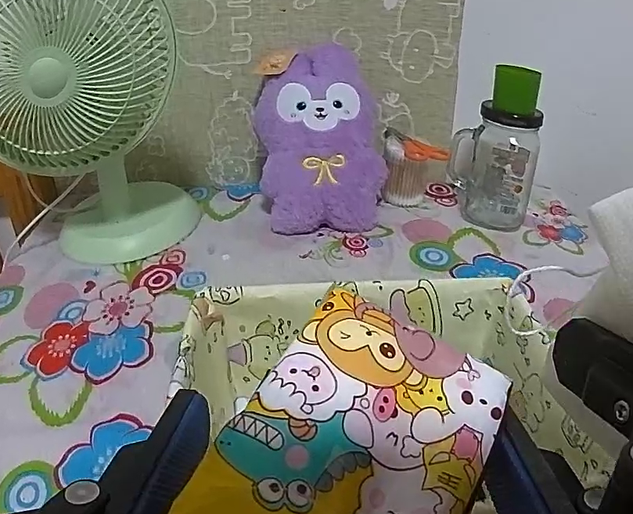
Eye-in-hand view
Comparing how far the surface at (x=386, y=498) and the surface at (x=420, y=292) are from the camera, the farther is the surface at (x=420, y=292).
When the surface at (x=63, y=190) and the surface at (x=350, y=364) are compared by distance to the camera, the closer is the surface at (x=350, y=364).
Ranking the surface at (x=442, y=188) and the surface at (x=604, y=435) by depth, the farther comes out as the surface at (x=442, y=188).
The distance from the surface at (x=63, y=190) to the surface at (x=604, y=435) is 27.3 inches.
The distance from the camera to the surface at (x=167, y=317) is 16.0 inches.
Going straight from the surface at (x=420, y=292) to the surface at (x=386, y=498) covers 8.2 inches.
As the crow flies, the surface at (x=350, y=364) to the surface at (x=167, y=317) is 13.5 inches.
